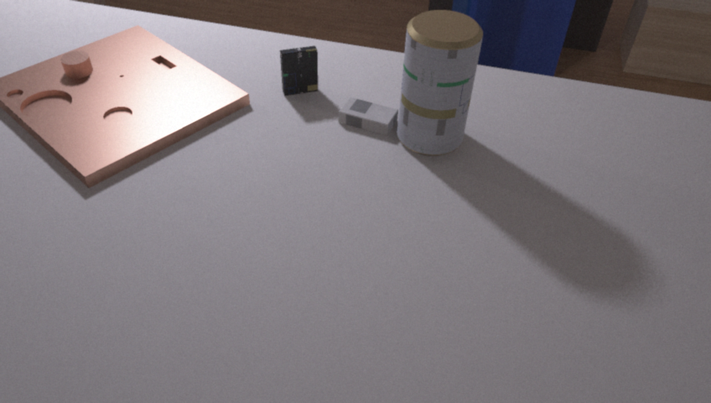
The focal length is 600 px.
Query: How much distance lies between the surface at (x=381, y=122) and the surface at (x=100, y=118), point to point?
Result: 28 cm
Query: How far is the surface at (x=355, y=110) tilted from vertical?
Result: 89°
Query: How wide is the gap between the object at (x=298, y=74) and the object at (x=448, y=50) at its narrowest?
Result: 11 cm
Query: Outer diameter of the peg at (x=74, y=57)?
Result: 3 cm
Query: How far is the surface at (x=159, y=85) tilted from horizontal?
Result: 0°
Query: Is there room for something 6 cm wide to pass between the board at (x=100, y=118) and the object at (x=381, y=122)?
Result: Yes
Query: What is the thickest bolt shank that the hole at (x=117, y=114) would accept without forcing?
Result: 3 cm
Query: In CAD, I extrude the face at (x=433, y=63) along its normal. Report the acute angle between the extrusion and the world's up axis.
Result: 90°
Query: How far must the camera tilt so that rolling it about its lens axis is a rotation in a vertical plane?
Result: 44°
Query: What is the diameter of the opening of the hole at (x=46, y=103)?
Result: 5 cm
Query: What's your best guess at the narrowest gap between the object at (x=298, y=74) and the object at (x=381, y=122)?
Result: 5 cm
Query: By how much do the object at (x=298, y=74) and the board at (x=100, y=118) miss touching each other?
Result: 4 cm
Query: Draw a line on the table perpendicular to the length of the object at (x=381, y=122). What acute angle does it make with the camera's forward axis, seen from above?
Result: 23°
